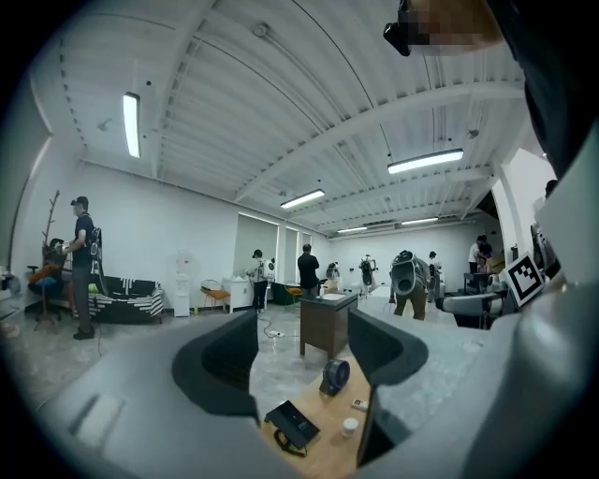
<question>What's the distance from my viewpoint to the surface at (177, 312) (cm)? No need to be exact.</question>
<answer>191 centimetres</answer>
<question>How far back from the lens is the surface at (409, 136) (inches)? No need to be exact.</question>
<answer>53 inches</answer>
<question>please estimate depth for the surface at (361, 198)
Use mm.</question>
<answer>3023 millimetres</answer>
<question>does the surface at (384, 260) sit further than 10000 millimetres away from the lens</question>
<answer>no</answer>
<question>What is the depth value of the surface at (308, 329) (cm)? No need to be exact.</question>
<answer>144 centimetres</answer>
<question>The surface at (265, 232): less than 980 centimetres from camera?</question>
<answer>yes</answer>
